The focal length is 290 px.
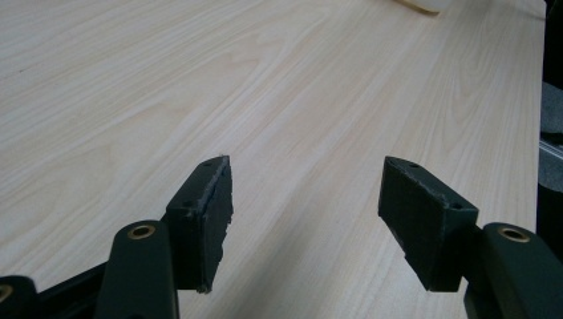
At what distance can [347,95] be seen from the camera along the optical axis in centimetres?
23.6

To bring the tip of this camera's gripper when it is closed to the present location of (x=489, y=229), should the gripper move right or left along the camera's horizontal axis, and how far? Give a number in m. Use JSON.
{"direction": "right", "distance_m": 0.038}

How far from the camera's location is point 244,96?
216 millimetres

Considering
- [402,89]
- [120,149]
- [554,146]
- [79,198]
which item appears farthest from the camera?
[554,146]

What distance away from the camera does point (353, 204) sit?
0.18 meters

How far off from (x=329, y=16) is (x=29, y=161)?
0.936ft

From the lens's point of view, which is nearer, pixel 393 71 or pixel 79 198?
pixel 79 198

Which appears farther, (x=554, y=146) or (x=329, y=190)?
(x=554, y=146)

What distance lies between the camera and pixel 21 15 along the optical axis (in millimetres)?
226

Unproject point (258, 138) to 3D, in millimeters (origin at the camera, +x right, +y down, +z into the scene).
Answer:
(-15, -14, 195)

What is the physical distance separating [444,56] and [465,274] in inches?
11.49

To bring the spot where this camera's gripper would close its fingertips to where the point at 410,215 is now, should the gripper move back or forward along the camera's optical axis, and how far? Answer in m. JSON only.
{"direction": "back", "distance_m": 0.028}

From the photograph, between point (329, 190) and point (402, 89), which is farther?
point (402, 89)

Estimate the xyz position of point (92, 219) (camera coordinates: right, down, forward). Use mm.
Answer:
(-97, 31, 147)

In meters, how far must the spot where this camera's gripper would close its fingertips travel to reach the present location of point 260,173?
0.07

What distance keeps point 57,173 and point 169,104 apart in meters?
0.08

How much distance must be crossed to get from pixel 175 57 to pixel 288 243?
0.17m

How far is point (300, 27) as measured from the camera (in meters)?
0.28

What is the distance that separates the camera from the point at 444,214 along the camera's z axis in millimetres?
70

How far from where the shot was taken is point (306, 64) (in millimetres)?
250

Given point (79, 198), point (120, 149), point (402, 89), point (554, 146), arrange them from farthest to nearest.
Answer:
point (554, 146) → point (402, 89) → point (120, 149) → point (79, 198)

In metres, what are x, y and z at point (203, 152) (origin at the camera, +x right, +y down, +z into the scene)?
(-0.048, -0.004, 0.181)

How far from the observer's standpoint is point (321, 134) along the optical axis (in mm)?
207

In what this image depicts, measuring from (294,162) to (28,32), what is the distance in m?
0.22

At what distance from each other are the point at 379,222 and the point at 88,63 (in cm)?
23.0

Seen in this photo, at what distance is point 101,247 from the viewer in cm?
14.0

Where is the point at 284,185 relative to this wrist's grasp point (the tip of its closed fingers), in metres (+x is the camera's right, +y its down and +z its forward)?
(-0.008, 0.010, 0.065)
